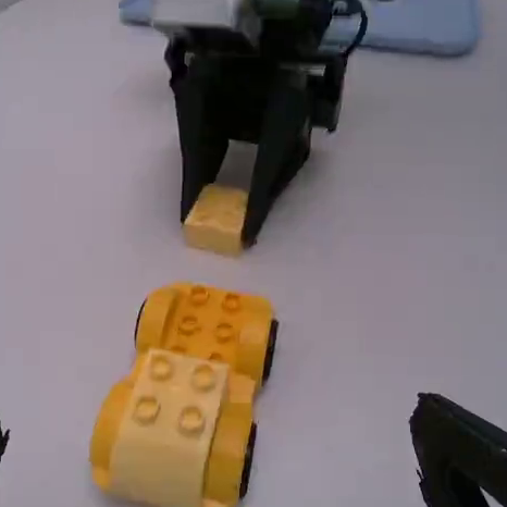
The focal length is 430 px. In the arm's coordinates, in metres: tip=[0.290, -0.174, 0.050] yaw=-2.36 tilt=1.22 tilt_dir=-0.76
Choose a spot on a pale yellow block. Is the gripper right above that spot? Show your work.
Pale yellow block: at (165, 430)
Going straight down, the gripper lands at: (226, 503)
Error right in the picture ≈ -0.019 m
Error up in the picture ≈ 0.019 m
Picture right, in the arm's axes = (cos(yaw), sin(yaw)) = (cos(-2.36), sin(-2.36)) = (-0.710, -0.704)
Picture up, in the arm's axes = (-sin(yaw), cos(yaw)) = (0.704, -0.710)
Move = error right × picture right + error up × picture up = -0.019 × (-0.710, -0.704) + 0.019 × (0.704, -0.710) = (0.027, 0.000) m
Goal = tip + move = (0.290, -0.174) + (0.027, 0.000) = (0.317, -0.174) m
Length of the move = √(0.027² + 0.000²) = 0.027 m
Lined up (within 0.02 m)? 0.027 ≥ 0.02, so no
